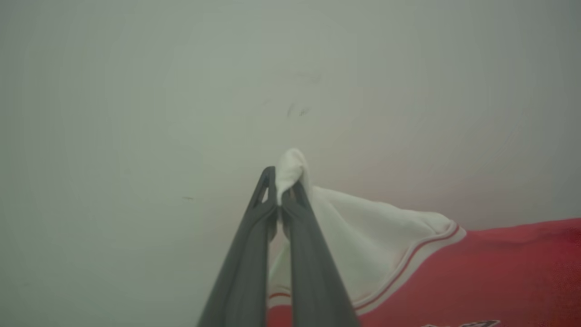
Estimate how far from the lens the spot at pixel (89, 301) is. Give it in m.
About 0.305 m

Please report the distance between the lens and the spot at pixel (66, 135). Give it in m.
About 0.225 m

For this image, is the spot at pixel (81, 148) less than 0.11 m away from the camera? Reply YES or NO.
NO

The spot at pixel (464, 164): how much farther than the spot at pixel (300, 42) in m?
About 0.053 m

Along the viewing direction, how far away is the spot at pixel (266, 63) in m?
About 0.212 m

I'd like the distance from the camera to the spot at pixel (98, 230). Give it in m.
About 0.266 m

